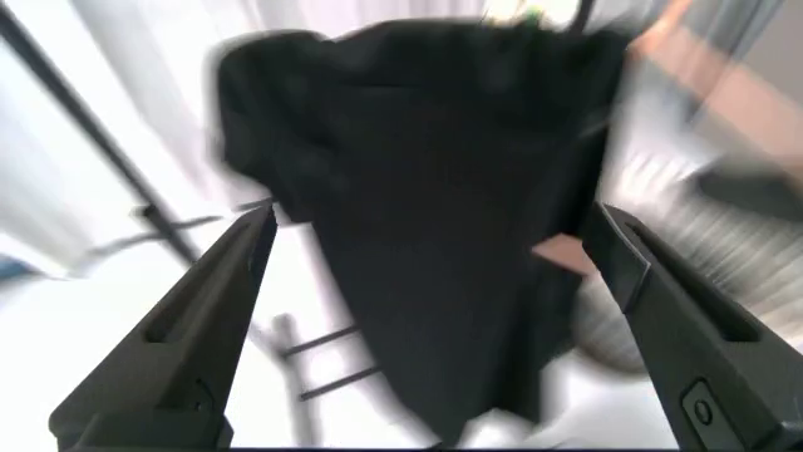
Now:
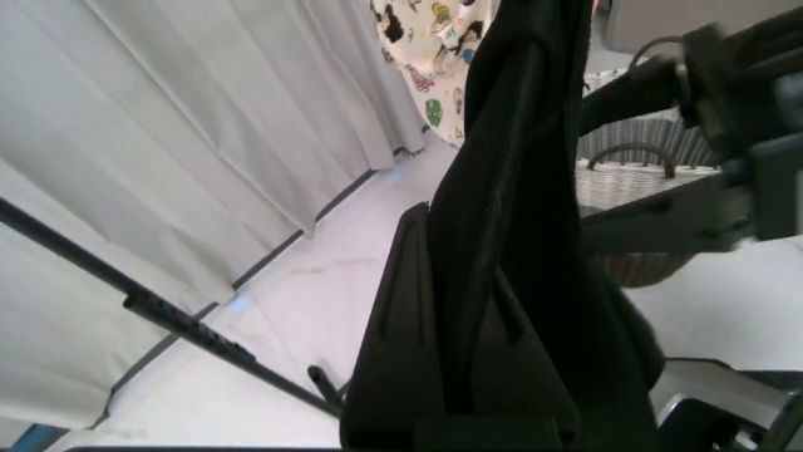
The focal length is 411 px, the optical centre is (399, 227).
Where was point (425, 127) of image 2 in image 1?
hidden
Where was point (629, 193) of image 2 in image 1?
hidden
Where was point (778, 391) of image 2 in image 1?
out of view
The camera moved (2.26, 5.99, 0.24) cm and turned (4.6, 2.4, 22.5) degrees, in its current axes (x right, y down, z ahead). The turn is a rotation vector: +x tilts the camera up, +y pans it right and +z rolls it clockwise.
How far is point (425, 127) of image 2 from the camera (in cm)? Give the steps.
Match in image 1: hidden, so can't triangulate
Depth by eye ≈ 166.8 cm
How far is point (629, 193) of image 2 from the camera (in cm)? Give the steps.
Match in image 1: hidden, so can't triangulate
Depth by eye ≈ 81.3 cm
